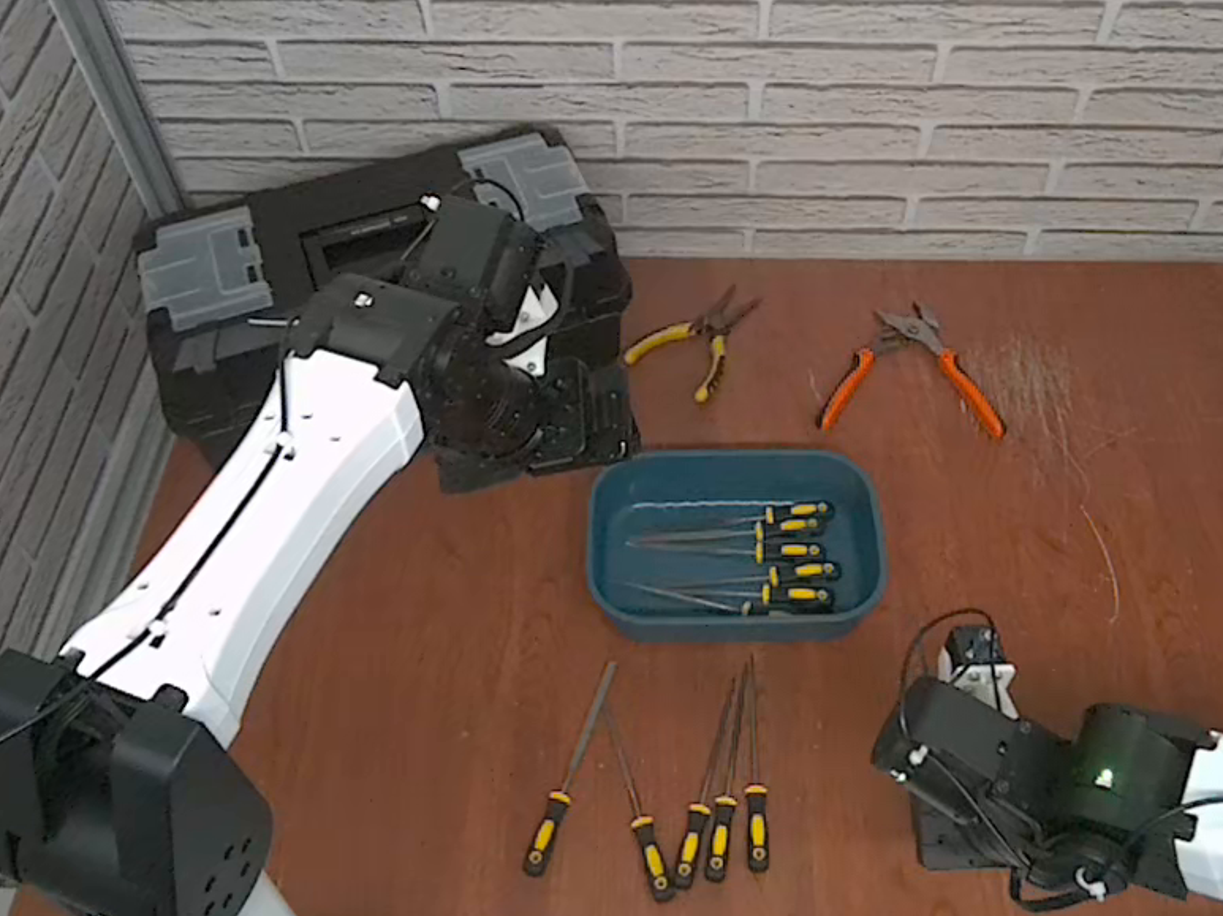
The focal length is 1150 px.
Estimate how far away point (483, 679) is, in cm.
93.4
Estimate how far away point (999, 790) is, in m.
0.600
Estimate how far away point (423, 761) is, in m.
0.893
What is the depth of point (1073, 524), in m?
1.034
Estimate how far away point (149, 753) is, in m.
0.420
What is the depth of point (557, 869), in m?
0.842
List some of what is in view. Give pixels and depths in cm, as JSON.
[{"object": "leftmost flat file", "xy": [541, 845], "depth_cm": 84.0}, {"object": "orange handled pliers", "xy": [896, 333], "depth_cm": 116.3}, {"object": "yellow handled pliers", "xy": [717, 320], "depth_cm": 117.3}]
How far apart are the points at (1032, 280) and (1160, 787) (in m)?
0.756
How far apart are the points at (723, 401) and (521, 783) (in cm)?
40.8
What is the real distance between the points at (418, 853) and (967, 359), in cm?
67.7
